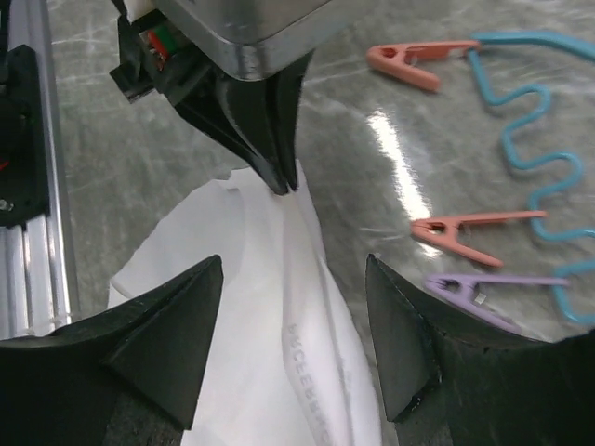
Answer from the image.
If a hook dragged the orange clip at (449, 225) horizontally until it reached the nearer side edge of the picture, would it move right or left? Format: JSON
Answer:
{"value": "right"}
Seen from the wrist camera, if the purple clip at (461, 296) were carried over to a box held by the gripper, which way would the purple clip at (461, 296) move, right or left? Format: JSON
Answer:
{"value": "left"}
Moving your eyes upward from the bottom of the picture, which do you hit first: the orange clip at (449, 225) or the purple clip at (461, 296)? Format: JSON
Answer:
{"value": "the purple clip"}
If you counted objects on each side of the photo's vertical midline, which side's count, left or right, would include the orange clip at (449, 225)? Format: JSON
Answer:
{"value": "right"}
